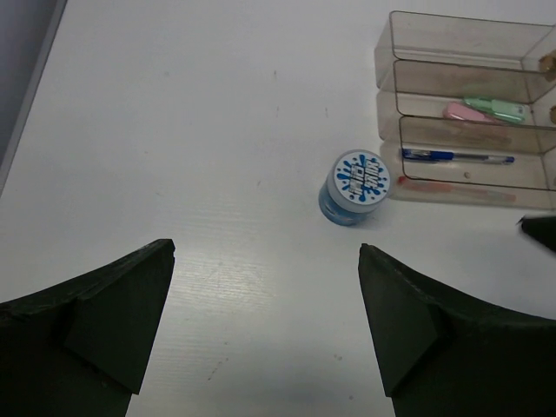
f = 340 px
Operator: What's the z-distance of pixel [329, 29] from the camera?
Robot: 0.487 m
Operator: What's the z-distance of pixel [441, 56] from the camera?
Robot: 0.488 m
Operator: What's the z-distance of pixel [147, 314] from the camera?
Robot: 0.121 m
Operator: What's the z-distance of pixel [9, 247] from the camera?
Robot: 0.364 m
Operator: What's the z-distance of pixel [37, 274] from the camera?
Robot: 0.357 m
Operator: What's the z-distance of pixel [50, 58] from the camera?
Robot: 0.439 m
